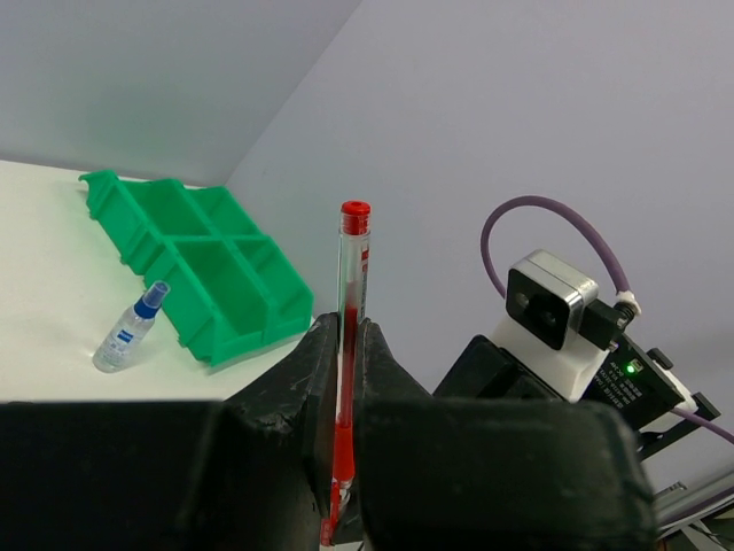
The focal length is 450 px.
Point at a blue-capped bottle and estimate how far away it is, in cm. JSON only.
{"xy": [130, 332], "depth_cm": 46.8}
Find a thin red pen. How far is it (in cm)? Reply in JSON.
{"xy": [350, 258], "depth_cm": 12.7}
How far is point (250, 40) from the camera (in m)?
0.745
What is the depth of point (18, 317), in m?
0.468
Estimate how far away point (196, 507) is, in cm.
3.4
